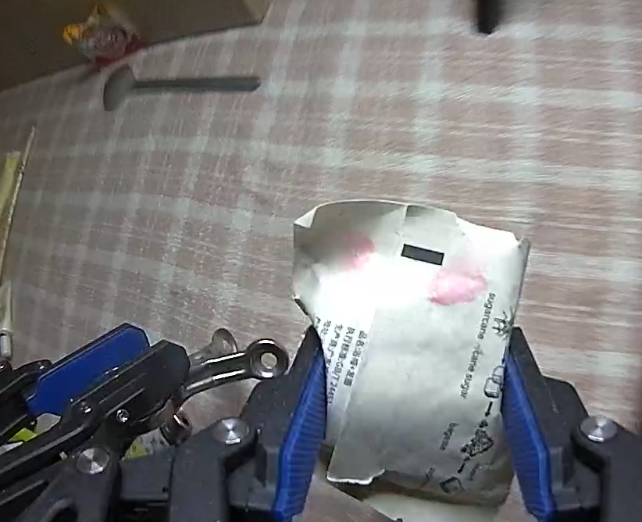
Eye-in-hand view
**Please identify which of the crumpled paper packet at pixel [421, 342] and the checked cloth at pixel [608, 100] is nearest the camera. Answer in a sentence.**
When the crumpled paper packet at pixel [421, 342] and the checked cloth at pixel [608, 100] are compared by distance to the camera, the closer is the crumpled paper packet.

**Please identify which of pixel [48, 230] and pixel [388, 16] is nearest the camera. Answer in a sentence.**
When pixel [48, 230] and pixel [388, 16] are compared by distance to the camera, the closer is pixel [388, 16].

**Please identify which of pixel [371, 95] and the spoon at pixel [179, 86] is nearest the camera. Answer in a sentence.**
When pixel [371, 95] and the spoon at pixel [179, 86] are compared by distance to the camera, the closer is pixel [371, 95].

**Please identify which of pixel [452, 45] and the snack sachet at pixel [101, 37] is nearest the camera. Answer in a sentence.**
When pixel [452, 45] and the snack sachet at pixel [101, 37] are compared by distance to the camera, the closer is pixel [452, 45].

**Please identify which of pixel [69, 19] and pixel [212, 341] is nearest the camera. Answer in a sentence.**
When pixel [69, 19] and pixel [212, 341] are compared by distance to the camera, the closer is pixel [212, 341].

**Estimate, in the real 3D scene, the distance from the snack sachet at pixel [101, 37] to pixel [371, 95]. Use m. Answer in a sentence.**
The direct distance between the snack sachet at pixel [101, 37] and pixel [371, 95] works out to 0.230 m.

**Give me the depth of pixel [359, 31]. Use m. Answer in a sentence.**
From the viewpoint of this photo, pixel [359, 31] is 0.244 m away.

